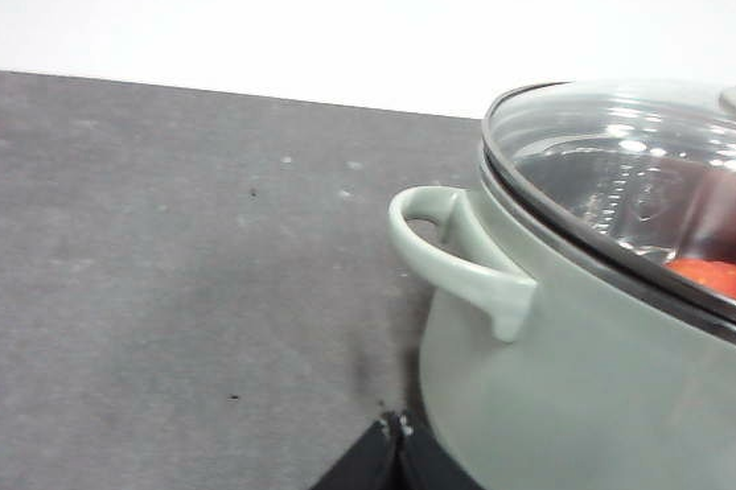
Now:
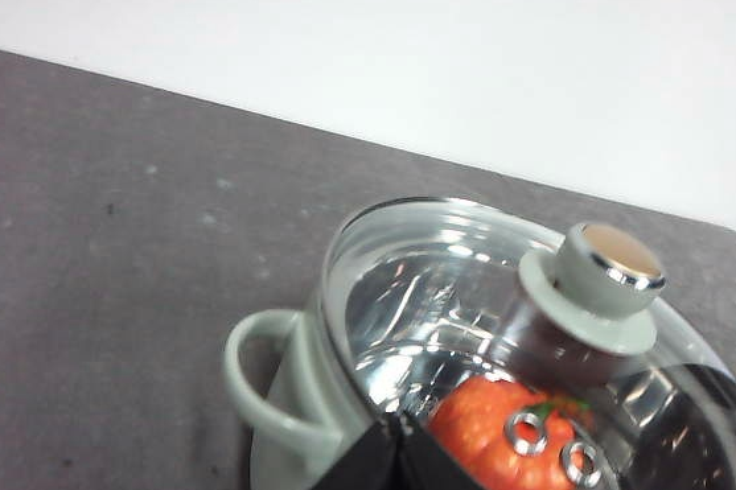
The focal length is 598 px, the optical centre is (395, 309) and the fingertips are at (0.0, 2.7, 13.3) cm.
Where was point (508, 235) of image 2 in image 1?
[682, 124]
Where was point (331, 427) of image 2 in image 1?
[520, 274]
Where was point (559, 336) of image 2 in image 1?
out of view
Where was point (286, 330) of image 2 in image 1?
[449, 205]
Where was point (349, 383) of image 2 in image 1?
[538, 220]
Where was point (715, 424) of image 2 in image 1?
out of view
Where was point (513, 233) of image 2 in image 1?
[688, 119]
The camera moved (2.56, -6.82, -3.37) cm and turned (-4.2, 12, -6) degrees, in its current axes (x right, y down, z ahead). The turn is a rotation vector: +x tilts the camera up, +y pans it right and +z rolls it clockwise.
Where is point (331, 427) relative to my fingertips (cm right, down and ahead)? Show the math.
In image 1: (520, 274)
Lens distortion: small
Without the rotation = (520, 274) rotated by (4.2, -12, 6) degrees = (399, 238)
Disparity in y = 238 - 427 = -189 px
Pixels from centre = 238 - 309 = -71 px
Depth = (focal length * move down - pixels from centre * move ahead) / disparity = (598 * (-6.82) - (-71) * (-3.37)) / (-189) = (-4078.36 - 239.27) / (-189) = -4317.63 / (-189) = 22.8 cm
Right of the camera = (x - centre x) * depth / focal length = (331 - 395) * 22.8 / 598 = -2.4 cm
Down from the camera = (y - centre y) * depth / focal length = (427 - 309) * 22.8 / 598 = 4.5 cm
From the fingertips = (right, down, depth) - fingertips = (-2.4, 4.5, 22.8) - (0.0, 2.7, 13.3) = (-2.4, 1.8, 9.5) cm
Between the fingers? no
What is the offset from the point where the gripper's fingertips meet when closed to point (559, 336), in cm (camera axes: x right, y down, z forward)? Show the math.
In image 1: out of view, so can't triangulate
Estimated depth ≈ 26.2 cm
Right of the camera = (x - centre x) * depth / focal length = (559 - 395) * 26.2 / 598 = 7.2 cm
Down from the camera = (y - centre y) * depth / focal length = (336 - 309) * 26.2 / 598 = 1.2 cm
From the fingertips = (right, down, depth) - fingertips = (7.2, 1.2, 26.2) - (0.0, 2.7, 13.3) = (7.2, -1.5, 12.9) cm
Between the fingers? no
